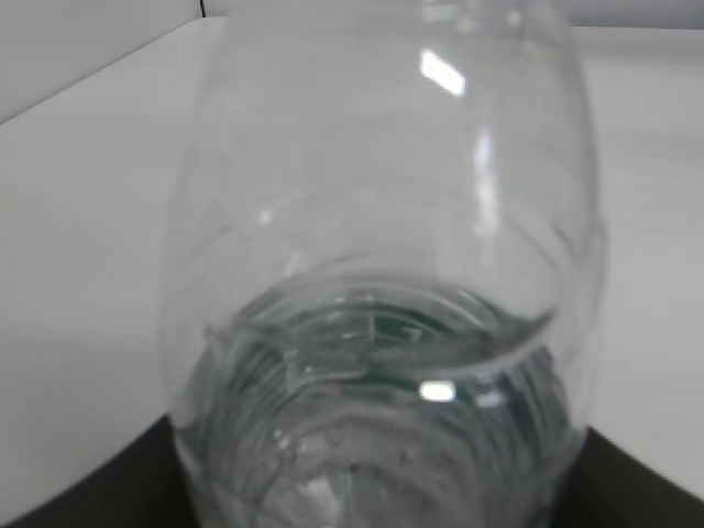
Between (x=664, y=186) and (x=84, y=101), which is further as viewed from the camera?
(x=84, y=101)

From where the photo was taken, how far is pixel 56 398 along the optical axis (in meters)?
0.20

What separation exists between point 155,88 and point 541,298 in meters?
0.38

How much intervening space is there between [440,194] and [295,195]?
0.08 meters

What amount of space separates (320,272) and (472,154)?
146mm

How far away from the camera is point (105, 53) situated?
0.51 m

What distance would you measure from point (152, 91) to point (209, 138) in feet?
0.41

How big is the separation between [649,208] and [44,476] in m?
0.29

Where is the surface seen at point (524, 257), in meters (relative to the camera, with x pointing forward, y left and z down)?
(0.258, -0.082, 0.006)

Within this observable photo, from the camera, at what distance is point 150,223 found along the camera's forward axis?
11.62 inches

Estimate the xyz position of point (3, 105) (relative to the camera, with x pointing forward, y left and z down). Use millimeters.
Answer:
(403, 257, -104)

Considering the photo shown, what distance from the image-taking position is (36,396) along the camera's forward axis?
202mm

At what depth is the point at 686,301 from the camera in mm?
230

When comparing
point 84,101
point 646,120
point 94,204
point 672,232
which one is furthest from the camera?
point 84,101

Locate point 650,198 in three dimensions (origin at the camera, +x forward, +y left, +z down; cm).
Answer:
(29.6, -16.2, -2.6)

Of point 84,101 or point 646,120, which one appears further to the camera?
point 84,101

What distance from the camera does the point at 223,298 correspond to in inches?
9.51

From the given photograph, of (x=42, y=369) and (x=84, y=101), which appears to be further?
(x=84, y=101)

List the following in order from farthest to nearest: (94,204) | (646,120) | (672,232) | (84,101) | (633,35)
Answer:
(633,35)
(84,101)
(646,120)
(94,204)
(672,232)

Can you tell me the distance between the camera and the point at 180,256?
26.9 cm

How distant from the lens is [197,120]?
0.40 metres

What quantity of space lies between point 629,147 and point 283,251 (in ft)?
0.76

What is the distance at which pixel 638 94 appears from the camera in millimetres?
417
